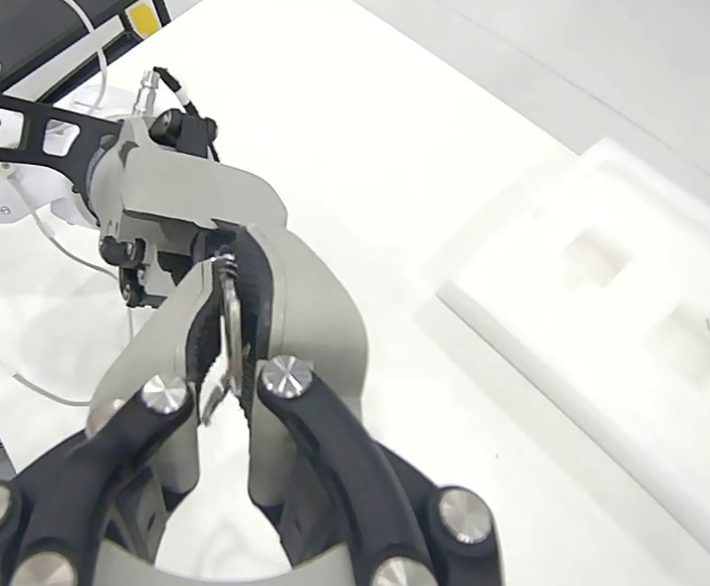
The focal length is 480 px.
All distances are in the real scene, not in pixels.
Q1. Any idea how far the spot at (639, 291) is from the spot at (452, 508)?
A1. I'd say 416 millimetres.

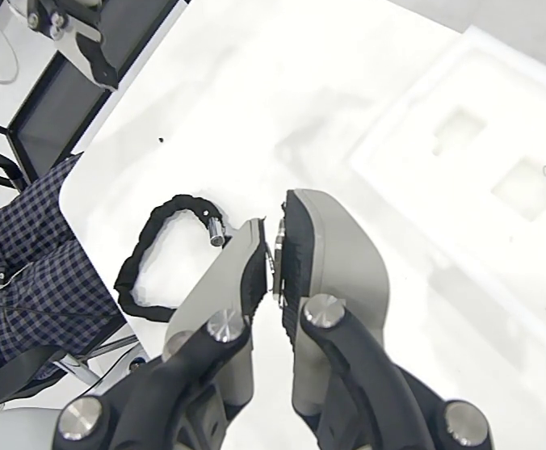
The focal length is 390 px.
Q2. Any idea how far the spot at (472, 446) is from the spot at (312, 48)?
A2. I'd say 559 millimetres.

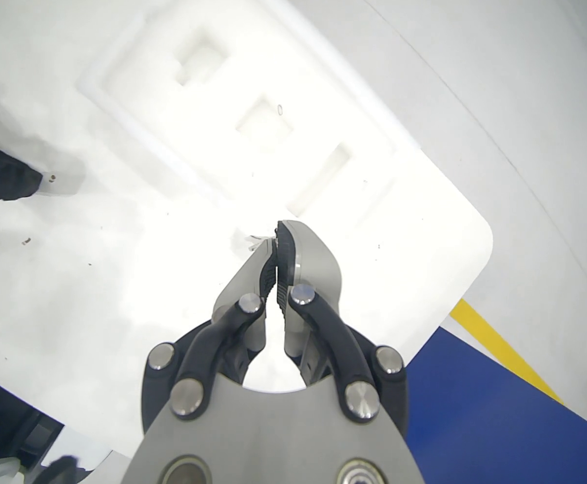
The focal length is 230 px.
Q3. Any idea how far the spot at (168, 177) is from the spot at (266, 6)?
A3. I'd say 207 millimetres.

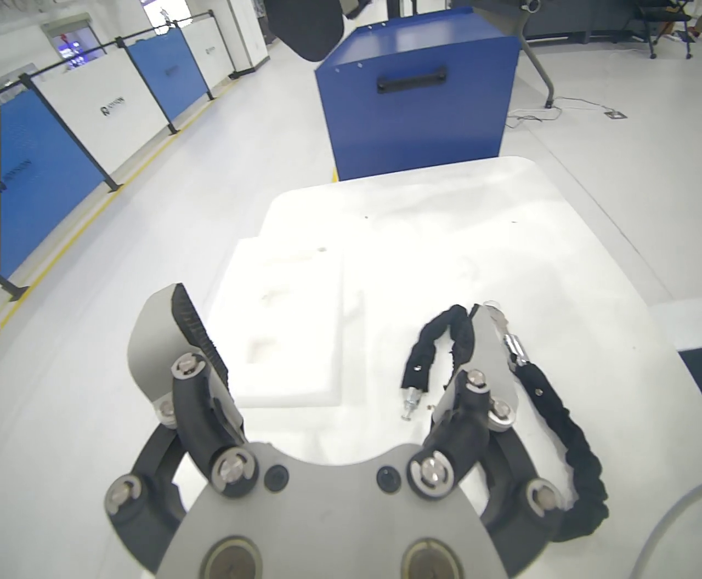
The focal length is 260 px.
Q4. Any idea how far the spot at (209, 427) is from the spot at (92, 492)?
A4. I'd say 1363 millimetres.

